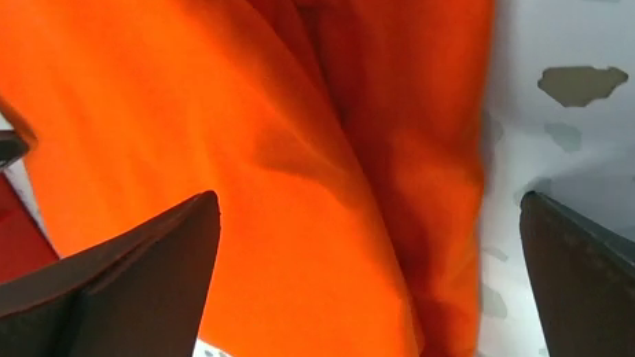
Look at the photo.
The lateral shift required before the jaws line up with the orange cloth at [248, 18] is 2.4 centimetres to the left.
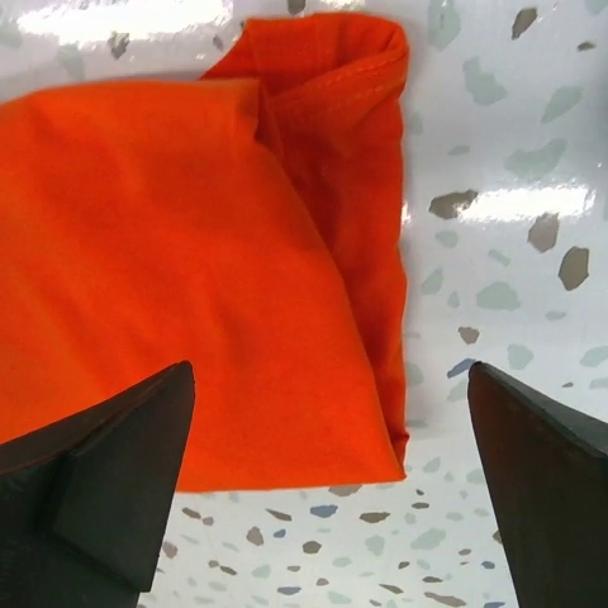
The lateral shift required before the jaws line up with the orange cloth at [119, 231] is 8.1 centimetres to the left.
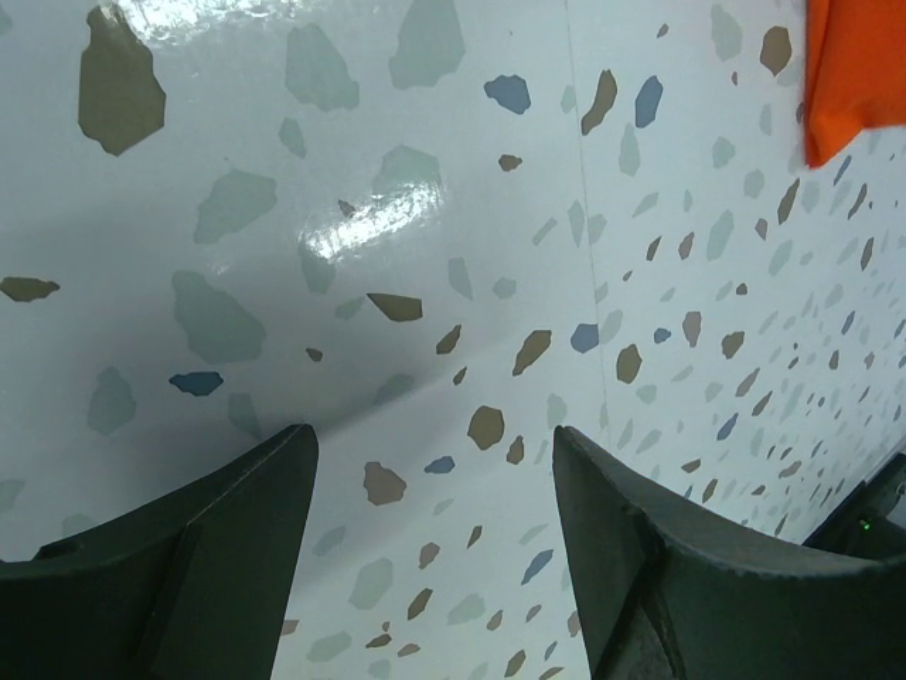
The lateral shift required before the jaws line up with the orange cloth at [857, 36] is 15.7 centimetres to the right.
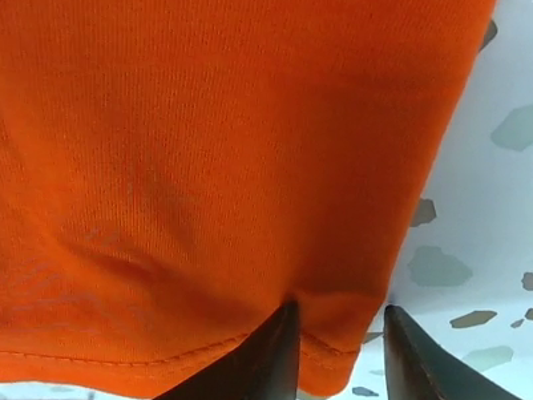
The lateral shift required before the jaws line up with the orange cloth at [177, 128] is 3.0 centimetres to the left.
